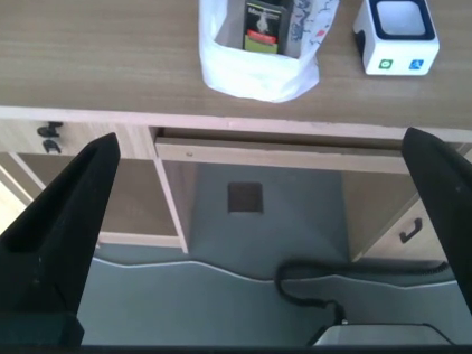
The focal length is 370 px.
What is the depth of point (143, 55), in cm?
58.2
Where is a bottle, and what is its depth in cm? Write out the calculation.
Position in the image: (267, 1)
Edge pixels: (245, 7), (291, 11)
Apparent size = √((291 − 245)² + (11 − 7)²) = 46 px
Real size ≈ 6.3 cm
Depth = focal length × real size ÷ apparent size = 370 × 6.3 ÷ 46 = 50.7 cm
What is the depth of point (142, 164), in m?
1.165
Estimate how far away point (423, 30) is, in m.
0.533
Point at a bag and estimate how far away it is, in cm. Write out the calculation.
Position in the image: (265, 77)
Edge pixels: (199, 26), (330, 26)
Apparent size = 330 − 199 = 131 px
Real size ≈ 17.3 cm
Depth = focal length × real size ÷ apparent size = 370 × 17.3 ÷ 131 = 48.9 cm
